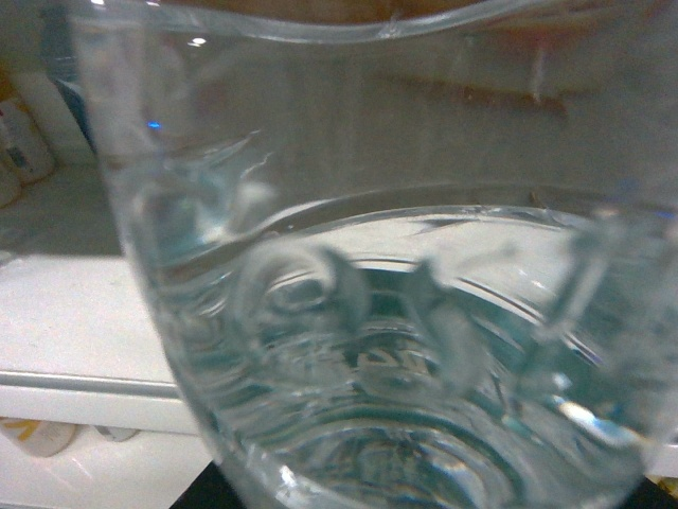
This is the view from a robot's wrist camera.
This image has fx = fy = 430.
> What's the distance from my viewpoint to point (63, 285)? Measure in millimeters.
It's about 383 mm away.
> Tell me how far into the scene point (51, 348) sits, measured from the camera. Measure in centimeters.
It's roughly 32.4 cm from the lens.
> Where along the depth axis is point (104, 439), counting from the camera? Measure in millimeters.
588 mm or so.
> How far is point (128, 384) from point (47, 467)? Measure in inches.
Around 16.6 in, point to point.
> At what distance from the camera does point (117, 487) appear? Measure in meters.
It's 0.542 m away.
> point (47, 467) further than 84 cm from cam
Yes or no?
No
